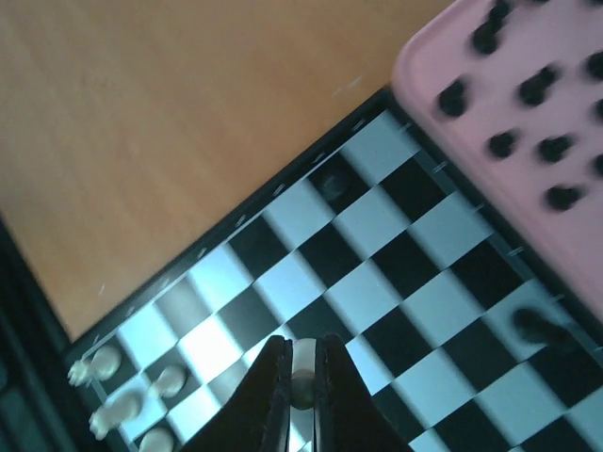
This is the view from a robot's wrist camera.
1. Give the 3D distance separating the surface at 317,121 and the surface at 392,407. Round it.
18 centimetres
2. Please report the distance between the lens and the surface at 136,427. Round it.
23 centimetres
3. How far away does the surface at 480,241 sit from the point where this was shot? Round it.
21 centimetres
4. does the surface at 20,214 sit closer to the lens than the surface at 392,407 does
no
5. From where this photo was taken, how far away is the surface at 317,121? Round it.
25 centimetres
